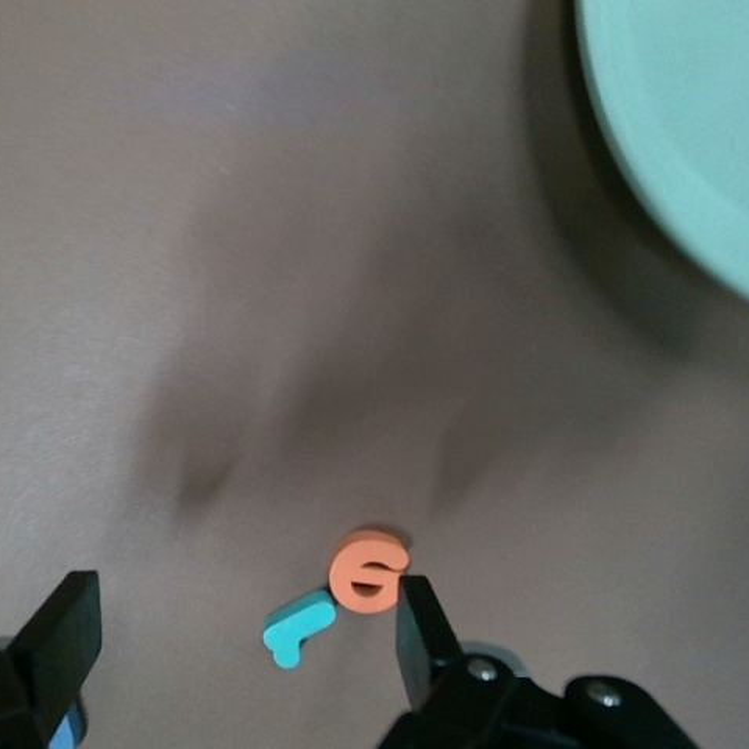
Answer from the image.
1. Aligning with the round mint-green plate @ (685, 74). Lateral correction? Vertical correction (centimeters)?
13 centimetres right / 15 centimetres up.
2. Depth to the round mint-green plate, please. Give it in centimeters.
About 17 centimetres.
